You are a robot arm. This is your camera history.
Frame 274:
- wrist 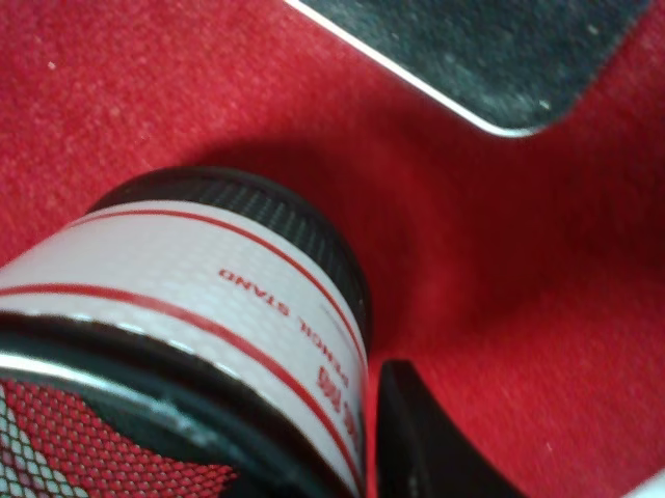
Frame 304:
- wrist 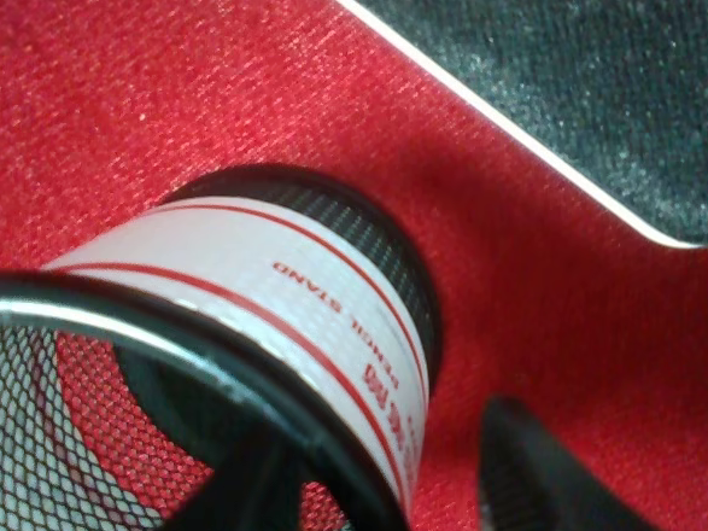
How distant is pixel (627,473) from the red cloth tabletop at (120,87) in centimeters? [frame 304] About 15.1 cm.
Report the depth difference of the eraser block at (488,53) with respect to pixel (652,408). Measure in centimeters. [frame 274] About -6.2 cm.
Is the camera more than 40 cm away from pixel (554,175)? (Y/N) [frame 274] N.
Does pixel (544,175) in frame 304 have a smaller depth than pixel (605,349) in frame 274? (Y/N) Y.
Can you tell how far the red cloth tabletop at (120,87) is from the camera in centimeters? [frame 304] About 16.9 cm.
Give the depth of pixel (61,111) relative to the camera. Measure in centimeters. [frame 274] About 17.1 cm.
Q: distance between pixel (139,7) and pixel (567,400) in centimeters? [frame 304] About 13.3 cm.
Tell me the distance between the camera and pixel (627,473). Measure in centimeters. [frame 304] About 17.9 cm.
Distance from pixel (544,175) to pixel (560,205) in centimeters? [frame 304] About 0.8 cm.
